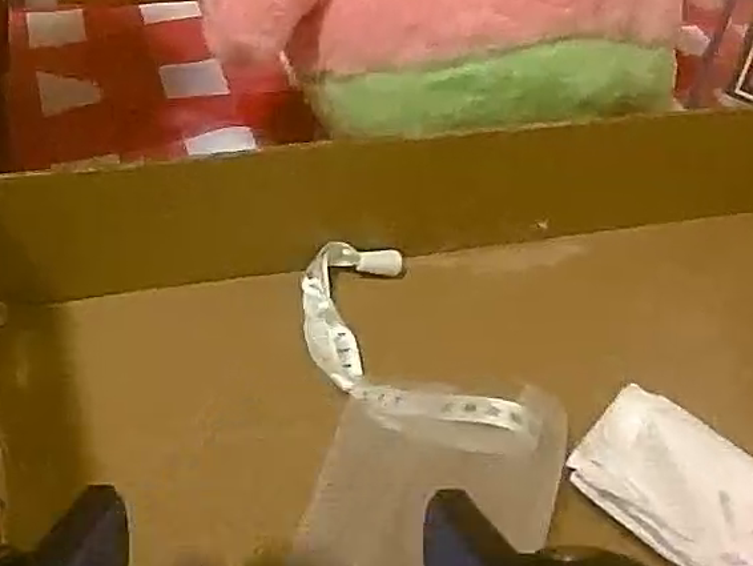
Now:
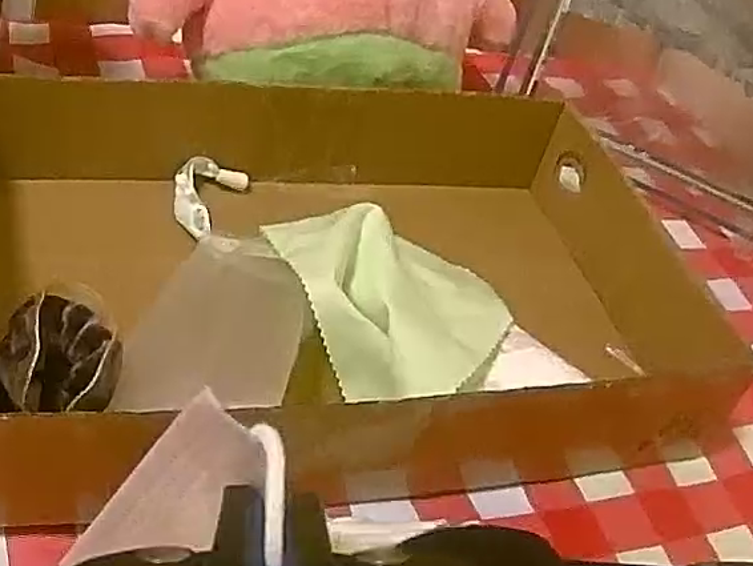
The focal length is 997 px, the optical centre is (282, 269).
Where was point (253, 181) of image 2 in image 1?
[408, 260]
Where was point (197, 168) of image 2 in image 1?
[330, 260]
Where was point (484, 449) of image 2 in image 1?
out of view
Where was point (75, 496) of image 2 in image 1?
out of view
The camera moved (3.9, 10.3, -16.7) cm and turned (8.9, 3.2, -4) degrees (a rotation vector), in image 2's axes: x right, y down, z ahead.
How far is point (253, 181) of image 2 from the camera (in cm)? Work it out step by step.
In image 1: (408, 260)
Lens distortion: small
Corrected for the turn = (408, 260) rotated by (-8.9, -3.2, 4) degrees = (348, 422)
Parallax in y = 422 − 181 = 241 px
Pixels from centre = 422 − 269 = 153 px
Depth = (focal length × move down − pixels from centre × move ahead) / parallax = (997 × 10.3 − 153 × (-16.7)) / 241 = (10269.1 − (-2555.1)) / 241 = 12824.2 / 241 = 53.2 cm
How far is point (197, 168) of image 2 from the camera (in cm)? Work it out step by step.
In image 1: (330, 260)
Lens distortion: small
Corrected for the turn = (330, 260) rotated by (-8.9, -3.2, 4) degrees = (269, 417)
Parallax in y = 417 − 168 = 249 px
Pixels from centre = 417 − 269 = 148 px
Depth = (focal length × move down − pixels from centre × move ahead) / parallax = (997 × 10.3 − 148 × (-16.7)) / 249 = (10269.1 − (-2471.6)) / 249 = 12740.7 / 249 = 51.2 cm
